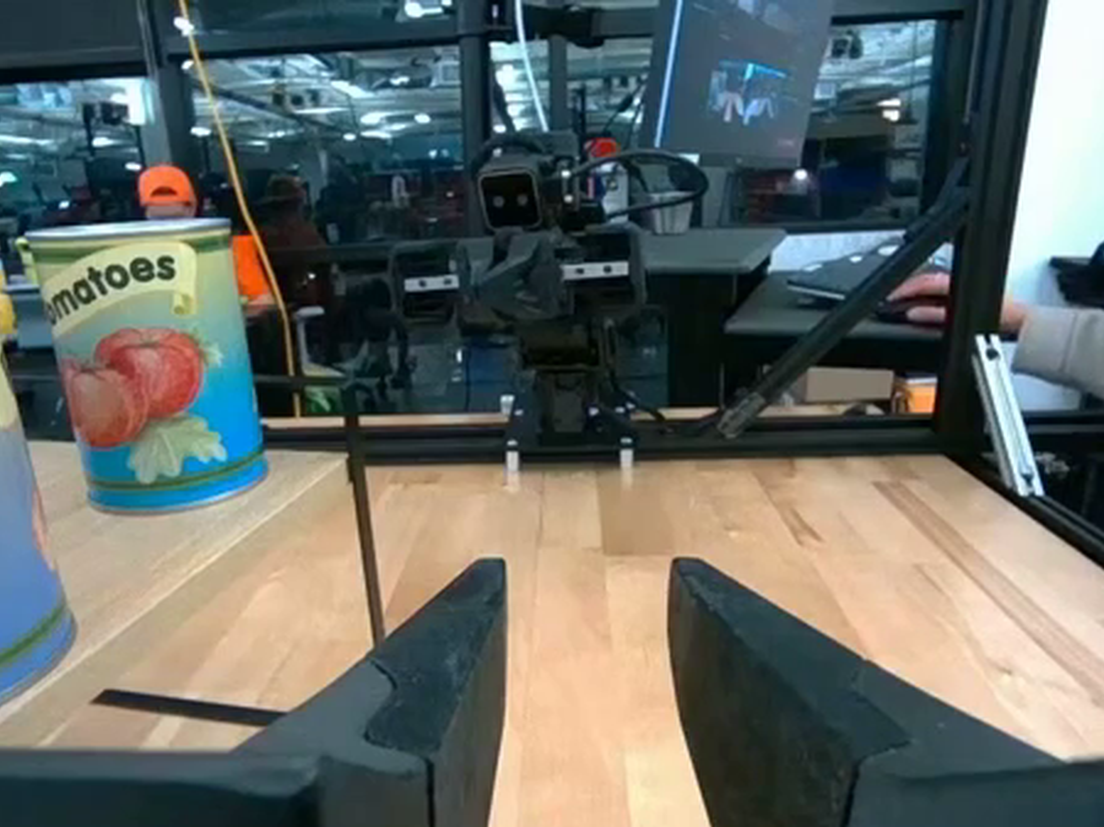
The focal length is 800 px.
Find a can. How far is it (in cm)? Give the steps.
Pixel: (141, 298)
Opposite edges: (126, 225), (172, 508)
Size in pixels = √((172 - 126)² + (508 - 225)²) = 287 px
Actual size ≈ 9.7 cm
Depth = focal length × actual size / size in pixels = 800 × 9.7 / 287 = 27.0 cm
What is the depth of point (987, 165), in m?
0.642
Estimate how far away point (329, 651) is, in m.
0.466
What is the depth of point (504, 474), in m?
0.741
